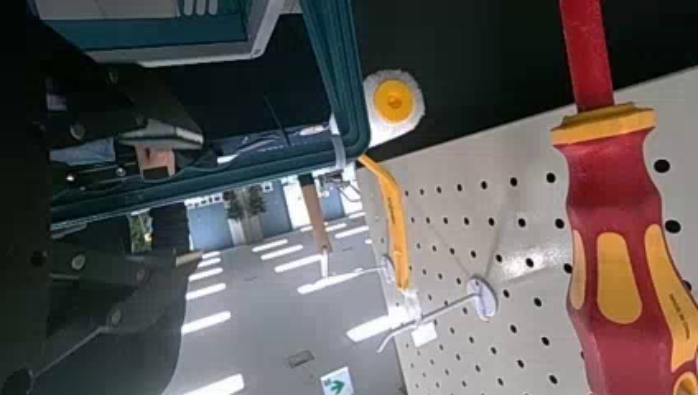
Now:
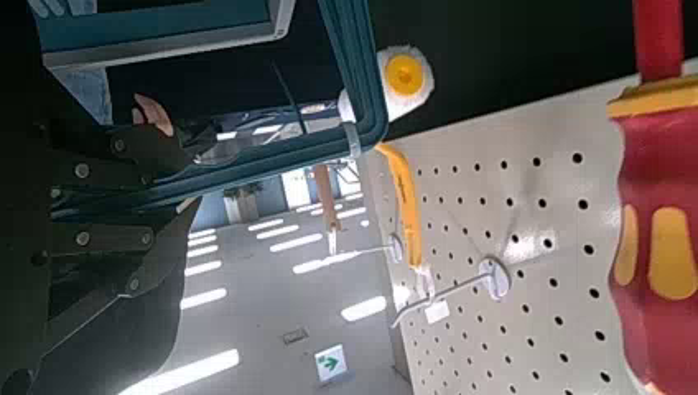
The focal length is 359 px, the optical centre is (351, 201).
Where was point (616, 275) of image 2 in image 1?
[571, 300]
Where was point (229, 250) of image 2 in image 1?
[233, 273]
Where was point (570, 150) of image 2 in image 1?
[544, 170]
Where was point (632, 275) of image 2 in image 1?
[583, 301]
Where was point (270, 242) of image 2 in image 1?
[275, 263]
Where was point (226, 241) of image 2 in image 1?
[230, 263]
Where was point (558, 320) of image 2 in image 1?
[545, 340]
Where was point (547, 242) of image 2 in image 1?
[529, 262]
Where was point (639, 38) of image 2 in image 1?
[571, 70]
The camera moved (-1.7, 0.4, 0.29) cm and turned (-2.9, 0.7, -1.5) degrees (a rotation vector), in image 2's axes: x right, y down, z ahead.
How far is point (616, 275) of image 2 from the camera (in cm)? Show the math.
Same point in image 1: (571, 300)
Lens distortion: small
Corrected for the turn = (571, 300) rotated by (2.9, -0.7, 1.5) degrees = (560, 286)
Parallax in x = 560 − 616 = -56 px
Pixels from centre = 560 − 351 = 209 px
Depth = (focal length × move right − pixels from centre × move ahead) ÷ parallax = (359 × (-1.7) − 209 × 0.29) ÷ (-56) = (-610.3 − 60.61) ÷ (-56) = -670.91 ÷ (-56) = 12.0 cm
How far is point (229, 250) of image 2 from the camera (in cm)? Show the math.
Same point in image 1: (233, 273)
Lens distortion: small
Corrected for the turn = (233, 273) rotated by (2.9, -0.7, 1.5) degrees = (228, 251)
Parallax in x = 228 − 229 = -1 px, too small to triangulate
Estimated depth ≈ 356.2 cm
